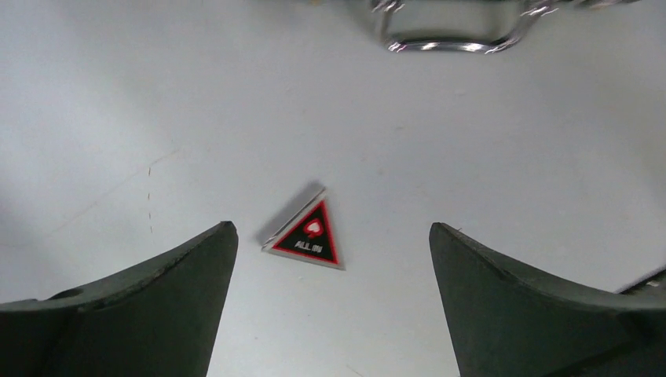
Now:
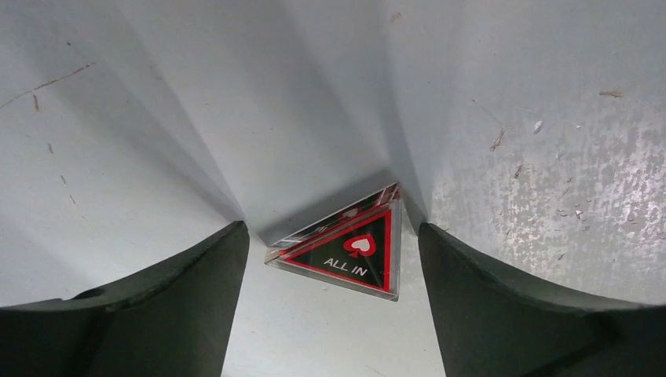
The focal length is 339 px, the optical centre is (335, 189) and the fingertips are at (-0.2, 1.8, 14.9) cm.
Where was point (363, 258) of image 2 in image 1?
[317, 237]
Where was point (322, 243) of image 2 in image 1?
[292, 230]
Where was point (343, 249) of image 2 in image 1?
[304, 232]
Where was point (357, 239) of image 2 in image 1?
[310, 223]
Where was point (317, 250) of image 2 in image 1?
[290, 236]
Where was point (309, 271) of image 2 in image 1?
[288, 254]
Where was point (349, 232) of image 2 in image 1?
[305, 219]
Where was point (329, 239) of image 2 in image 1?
[295, 227]
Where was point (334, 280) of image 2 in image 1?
[304, 258]
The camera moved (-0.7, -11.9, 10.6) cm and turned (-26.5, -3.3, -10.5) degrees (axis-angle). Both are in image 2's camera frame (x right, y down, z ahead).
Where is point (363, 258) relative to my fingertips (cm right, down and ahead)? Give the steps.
Same point in image 1: (317, 237)
Lens distortion: small
With the camera's turn undone = (317, 237) rotated by (26.5, 3.3, 10.5) degrees = (343, 74)
Shift in y = 74 - 258 = -184 px
Pixels from centre = 74 - 189 = -115 px
Depth = (focal length * move down - pixels from centre * move ahead) / shift = (339 * (-11.9) - (-115) * 10.6) / (-184) = (-4034.1 - (-1219)) / (-184) = -2815.1 / (-184) = 15.3 cm
Right of the camera = (x - centre x) * depth / focal length = (363 - 335) * 15.3 / 339 = 1.3 cm
Down from the camera = (y - centre y) * depth / focal length = (258 - 189) * 15.3 / 339 = 3.1 cm
From the fingertips = (right, down, depth) - fingertips = (1.3, 3.1, 15.3) - (-0.2, 1.8, 14.9) = (1.5, 1.3, 0.4) cm
Between the fingers? maybe
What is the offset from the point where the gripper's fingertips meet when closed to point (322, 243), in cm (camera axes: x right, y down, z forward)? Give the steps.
Same point in image 1: (292, 230)
Lens distortion: small
With the camera's turn undone = (292, 230) rotated by (26.5, 3.3, 10.5) degrees = (318, 62)
Shift in y = 62 - 243 = -181 px
Pixels from centre = 62 - 189 = -127 px
Depth = (focal length * move down - pixels from centre * move ahead) / shift = (339 * (-11.9) - (-127) * 10.6) / (-181) = (-4034.1 - (-1346.2)) / (-181) = -2687.9 / (-181) = 14.9 cm
Right of the camera = (x - centre x) * depth / focal length = (322 - 335) * 14.9 / 339 = -0.6 cm
Down from the camera = (y - centre y) * depth / focal length = (243 - 189) * 14.9 / 339 = 2.4 cm
From the fingertips = (right, down, depth) - fingertips = (-0.6, 2.4, 14.9) - (-0.2, 1.8, 14.9) = (-0.4, 0.6, 0.0) cm
Between the fingers? yes
